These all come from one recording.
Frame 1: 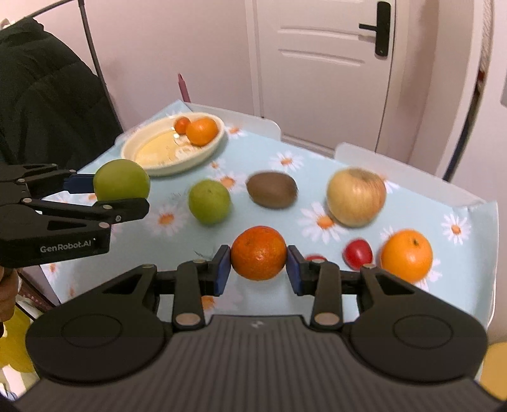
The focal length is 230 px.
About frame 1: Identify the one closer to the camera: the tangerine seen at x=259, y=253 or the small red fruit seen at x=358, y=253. the tangerine
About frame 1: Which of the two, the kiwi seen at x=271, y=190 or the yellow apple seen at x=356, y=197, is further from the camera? the kiwi
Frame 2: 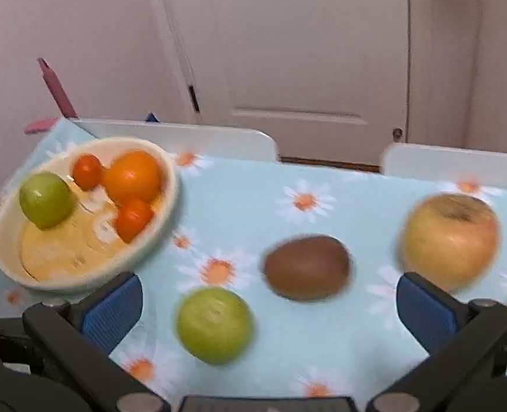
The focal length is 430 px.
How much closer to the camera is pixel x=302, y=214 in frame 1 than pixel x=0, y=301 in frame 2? 0.07 m
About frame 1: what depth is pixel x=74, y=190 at roughly 0.17 m
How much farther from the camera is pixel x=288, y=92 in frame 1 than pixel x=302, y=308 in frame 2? 0.96 m
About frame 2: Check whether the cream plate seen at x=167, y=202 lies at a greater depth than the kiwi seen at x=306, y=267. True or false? true
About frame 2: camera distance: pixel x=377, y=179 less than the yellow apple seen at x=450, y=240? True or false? false
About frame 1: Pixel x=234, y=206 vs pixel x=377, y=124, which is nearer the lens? pixel x=234, y=206
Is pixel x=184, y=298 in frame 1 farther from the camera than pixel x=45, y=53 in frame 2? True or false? false
